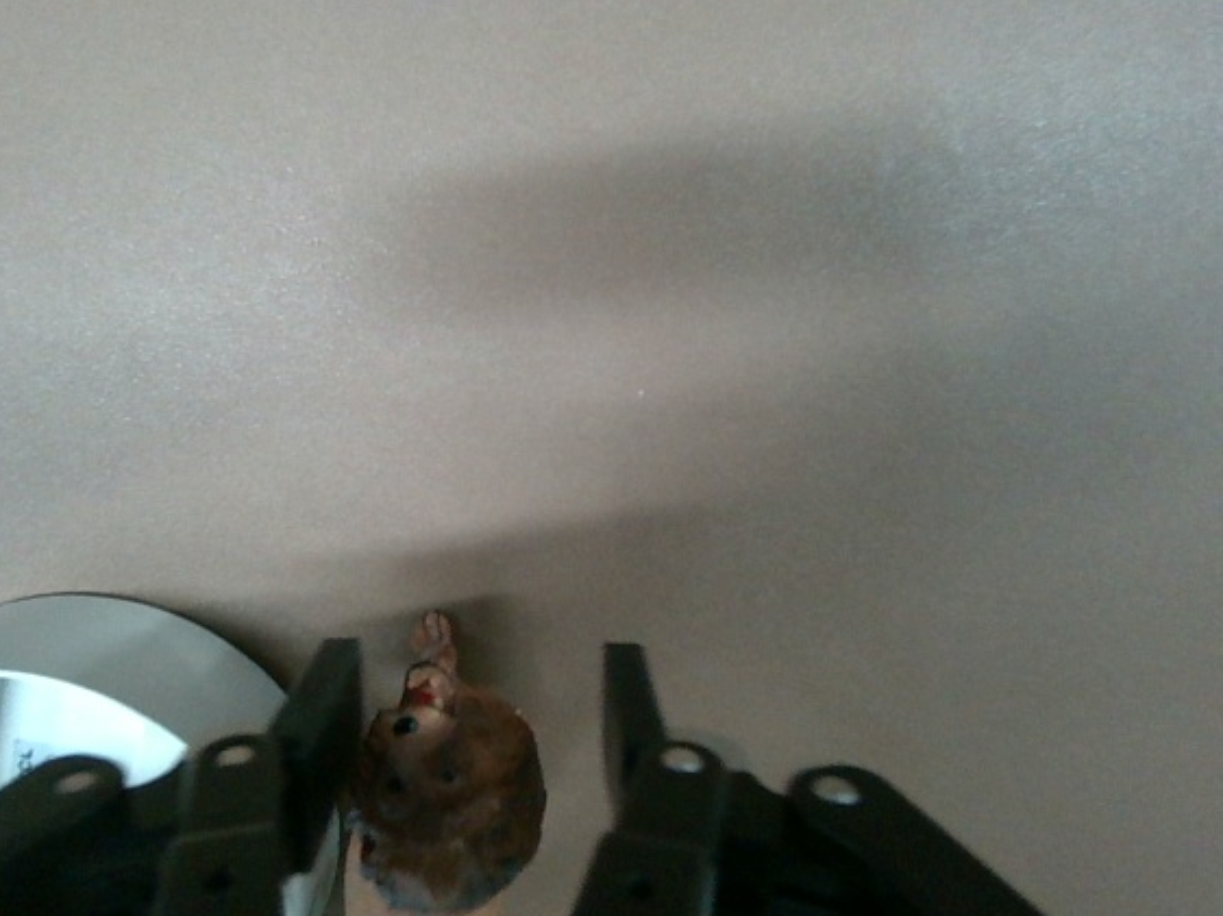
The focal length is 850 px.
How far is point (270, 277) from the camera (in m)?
0.18
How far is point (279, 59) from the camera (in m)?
0.18
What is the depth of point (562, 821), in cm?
20.4
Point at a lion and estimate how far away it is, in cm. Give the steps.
Location: (453, 799)
Endpoints: (355, 763), (540, 763)
Apparent span = 540 - 355 = 185 px
True span: about 3.2 cm
Depth = focal length * true span / apparent span = 850 * 3.2 / 185 = 14.7 cm
